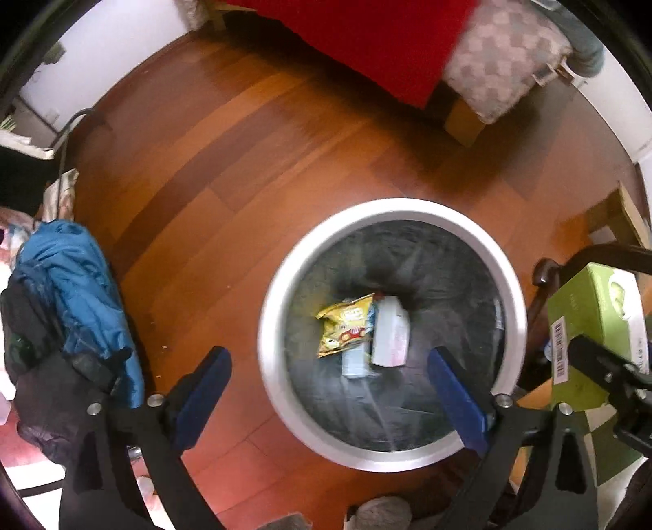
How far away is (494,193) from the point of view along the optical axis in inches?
20.40

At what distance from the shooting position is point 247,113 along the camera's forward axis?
0.575 metres

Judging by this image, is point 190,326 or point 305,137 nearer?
point 190,326

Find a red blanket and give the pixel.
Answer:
(366, 41)

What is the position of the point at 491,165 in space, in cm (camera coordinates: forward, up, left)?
(53.5, 30.8, -45.5)

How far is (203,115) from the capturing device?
582 millimetres

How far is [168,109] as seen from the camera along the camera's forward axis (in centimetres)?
60.3

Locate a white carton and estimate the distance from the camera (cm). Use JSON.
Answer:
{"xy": [391, 334], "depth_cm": 38.2}

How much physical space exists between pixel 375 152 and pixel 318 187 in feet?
0.563

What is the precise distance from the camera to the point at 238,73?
2.048ft

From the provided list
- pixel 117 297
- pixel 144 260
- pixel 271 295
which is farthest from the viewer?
pixel 144 260

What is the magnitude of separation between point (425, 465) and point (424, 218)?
0.236m

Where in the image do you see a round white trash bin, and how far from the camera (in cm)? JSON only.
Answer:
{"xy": [285, 281], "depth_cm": 19.5}

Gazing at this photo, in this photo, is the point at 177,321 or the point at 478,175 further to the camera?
the point at 478,175

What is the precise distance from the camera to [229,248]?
1.628 feet

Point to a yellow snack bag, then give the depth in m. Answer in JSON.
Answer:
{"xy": [344, 324], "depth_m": 0.333}

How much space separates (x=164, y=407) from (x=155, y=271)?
0.558 m

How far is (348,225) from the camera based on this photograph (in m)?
0.206

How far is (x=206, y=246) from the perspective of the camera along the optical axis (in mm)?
498

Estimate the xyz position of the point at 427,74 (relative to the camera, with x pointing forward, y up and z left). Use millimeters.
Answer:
(376, 437, -214)

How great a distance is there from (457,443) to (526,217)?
2.028 ft
